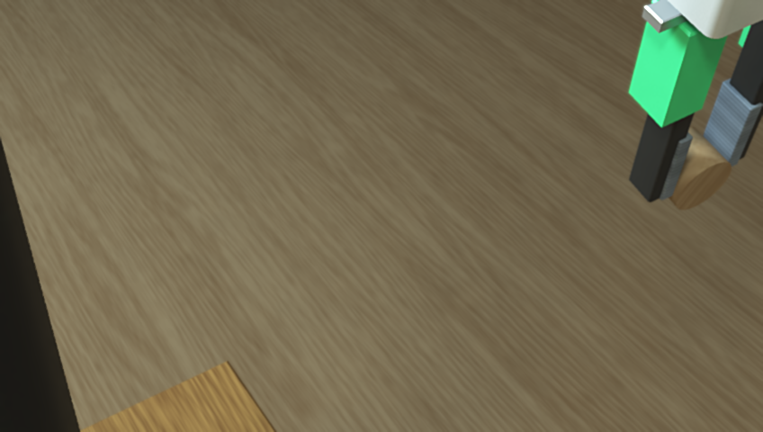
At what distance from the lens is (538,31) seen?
2.417 metres

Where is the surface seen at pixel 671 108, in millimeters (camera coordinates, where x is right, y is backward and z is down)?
(119, -388, -44)

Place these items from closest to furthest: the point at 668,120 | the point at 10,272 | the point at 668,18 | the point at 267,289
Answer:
the point at 10,272, the point at 668,18, the point at 668,120, the point at 267,289

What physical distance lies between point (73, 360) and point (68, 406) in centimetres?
149.3

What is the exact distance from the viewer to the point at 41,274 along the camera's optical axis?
175.8cm

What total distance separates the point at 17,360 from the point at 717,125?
0.368 metres

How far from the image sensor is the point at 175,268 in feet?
5.818

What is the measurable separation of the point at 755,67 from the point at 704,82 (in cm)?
4.8

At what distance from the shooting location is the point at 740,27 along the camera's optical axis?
34.4 cm

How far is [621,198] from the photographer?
76.35 inches

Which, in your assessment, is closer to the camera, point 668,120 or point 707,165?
point 668,120

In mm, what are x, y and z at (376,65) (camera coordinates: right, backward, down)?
(-12, -2293, -366)

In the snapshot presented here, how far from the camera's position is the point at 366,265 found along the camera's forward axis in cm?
178.7

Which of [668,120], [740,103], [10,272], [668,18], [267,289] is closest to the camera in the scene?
[10,272]

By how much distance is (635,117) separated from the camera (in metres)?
2.148

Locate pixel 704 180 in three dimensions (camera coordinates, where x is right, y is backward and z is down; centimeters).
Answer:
(15.5, -45.3, -1.7)

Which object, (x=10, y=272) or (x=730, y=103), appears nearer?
(x=10, y=272)

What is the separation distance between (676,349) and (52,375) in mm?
1577

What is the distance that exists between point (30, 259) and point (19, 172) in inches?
76.04

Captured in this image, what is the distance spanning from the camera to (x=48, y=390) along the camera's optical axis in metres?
0.189

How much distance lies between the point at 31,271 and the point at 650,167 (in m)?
0.326

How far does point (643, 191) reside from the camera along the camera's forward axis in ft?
1.484
